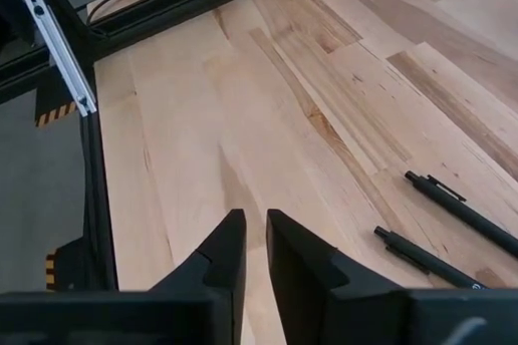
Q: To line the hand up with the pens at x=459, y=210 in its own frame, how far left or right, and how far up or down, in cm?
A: right 15.2, down 5.5
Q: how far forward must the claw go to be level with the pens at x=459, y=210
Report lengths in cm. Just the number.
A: 10.7
